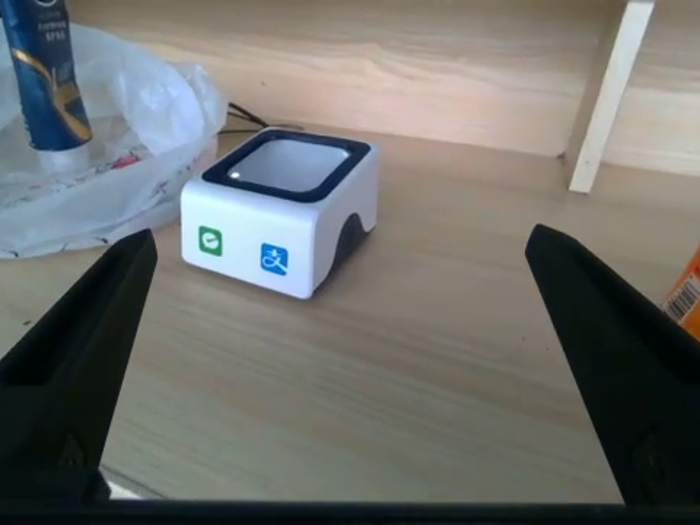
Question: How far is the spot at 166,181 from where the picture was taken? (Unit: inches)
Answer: approx. 14.3 in

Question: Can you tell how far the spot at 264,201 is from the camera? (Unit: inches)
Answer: approx. 10.5 in

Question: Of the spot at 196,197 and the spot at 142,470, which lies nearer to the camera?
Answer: the spot at 142,470

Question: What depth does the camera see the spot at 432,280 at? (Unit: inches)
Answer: approx. 12.1 in

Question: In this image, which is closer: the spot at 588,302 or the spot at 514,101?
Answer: the spot at 588,302

